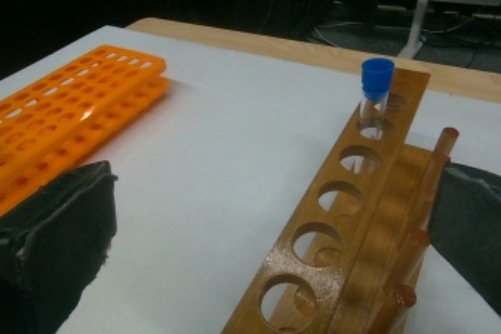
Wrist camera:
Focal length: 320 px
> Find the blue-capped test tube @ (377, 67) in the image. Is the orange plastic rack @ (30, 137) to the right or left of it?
Left
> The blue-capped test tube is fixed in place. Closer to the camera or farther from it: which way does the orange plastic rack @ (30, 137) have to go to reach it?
Closer
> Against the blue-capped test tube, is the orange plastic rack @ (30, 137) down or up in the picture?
Down
